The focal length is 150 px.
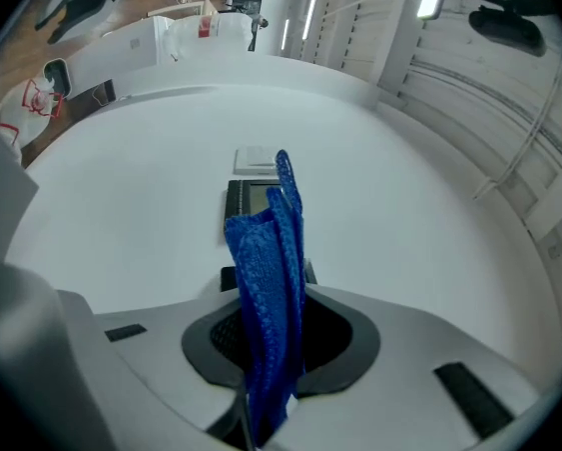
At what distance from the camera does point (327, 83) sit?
0.987 m

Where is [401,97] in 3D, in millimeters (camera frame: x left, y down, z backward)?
(-1474, -1539, -1136)

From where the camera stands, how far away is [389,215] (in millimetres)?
239

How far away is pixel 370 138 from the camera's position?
50.2cm

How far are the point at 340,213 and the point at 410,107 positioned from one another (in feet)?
6.923

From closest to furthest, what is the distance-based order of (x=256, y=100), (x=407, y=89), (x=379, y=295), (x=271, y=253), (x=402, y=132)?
(x=271, y=253)
(x=379, y=295)
(x=256, y=100)
(x=402, y=132)
(x=407, y=89)

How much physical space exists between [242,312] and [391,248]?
0.223 meters

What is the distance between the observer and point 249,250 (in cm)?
7.8

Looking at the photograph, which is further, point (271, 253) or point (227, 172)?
point (227, 172)

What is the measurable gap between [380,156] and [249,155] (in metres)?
0.423

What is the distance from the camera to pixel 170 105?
46.1 centimetres

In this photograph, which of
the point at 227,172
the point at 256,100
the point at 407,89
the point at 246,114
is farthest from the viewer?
the point at 407,89

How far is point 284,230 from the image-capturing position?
8.9cm

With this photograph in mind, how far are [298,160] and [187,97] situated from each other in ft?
2.580

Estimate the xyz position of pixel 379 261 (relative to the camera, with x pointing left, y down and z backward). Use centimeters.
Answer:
(-13.3, 5.1, -18.0)

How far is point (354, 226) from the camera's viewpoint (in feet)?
0.690

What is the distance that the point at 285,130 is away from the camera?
0.383 metres

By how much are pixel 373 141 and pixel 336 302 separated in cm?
65.2

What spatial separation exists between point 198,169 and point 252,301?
0.246 metres

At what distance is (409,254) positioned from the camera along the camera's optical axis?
19.3cm

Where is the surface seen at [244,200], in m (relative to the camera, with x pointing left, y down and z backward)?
(0.048, -0.032, -0.192)

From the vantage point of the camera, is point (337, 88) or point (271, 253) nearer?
point (271, 253)

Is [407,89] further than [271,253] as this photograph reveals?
Yes
